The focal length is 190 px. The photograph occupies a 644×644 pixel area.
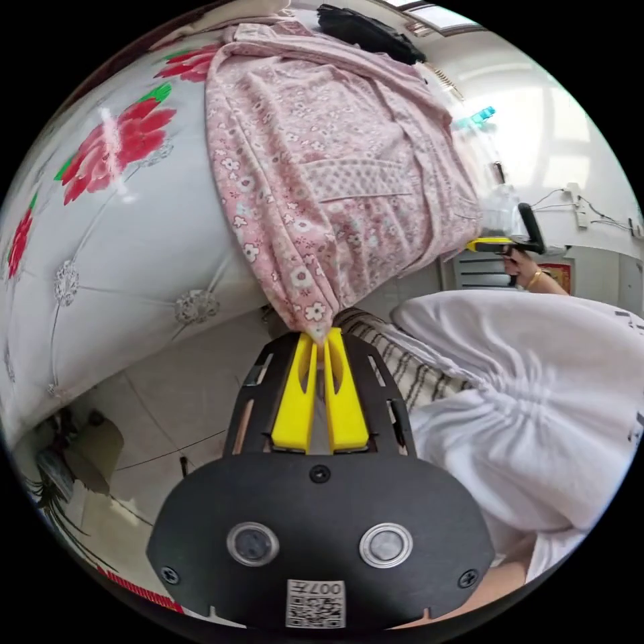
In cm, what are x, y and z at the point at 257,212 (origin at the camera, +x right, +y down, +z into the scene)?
(-5.4, -9.1, 12.7)

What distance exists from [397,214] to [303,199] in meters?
0.139

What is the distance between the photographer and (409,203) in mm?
214

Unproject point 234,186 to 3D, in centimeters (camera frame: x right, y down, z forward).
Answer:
(-7.4, -11.5, 11.7)

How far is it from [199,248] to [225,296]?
4.7cm

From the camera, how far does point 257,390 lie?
77mm

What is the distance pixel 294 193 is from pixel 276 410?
161mm

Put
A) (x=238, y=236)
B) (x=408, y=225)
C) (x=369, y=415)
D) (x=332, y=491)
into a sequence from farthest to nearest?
1. (x=408, y=225)
2. (x=238, y=236)
3. (x=369, y=415)
4. (x=332, y=491)

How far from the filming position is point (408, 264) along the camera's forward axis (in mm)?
302

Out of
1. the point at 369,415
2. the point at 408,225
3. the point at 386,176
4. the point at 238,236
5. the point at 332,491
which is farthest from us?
the point at 408,225

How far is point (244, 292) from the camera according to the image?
157mm

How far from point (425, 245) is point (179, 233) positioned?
334 millimetres

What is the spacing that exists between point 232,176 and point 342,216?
0.108 meters

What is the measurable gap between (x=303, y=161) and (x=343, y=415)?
205 millimetres

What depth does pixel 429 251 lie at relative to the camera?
28.6 cm

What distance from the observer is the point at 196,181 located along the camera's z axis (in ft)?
0.344

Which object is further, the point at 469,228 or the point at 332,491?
the point at 469,228

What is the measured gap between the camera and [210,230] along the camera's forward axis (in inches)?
4.79

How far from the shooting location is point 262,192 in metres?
0.122

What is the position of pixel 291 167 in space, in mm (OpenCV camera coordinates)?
(-29, -139, 126)

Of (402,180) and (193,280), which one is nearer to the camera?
(193,280)

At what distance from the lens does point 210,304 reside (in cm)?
14.7

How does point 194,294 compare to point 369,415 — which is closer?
point 369,415
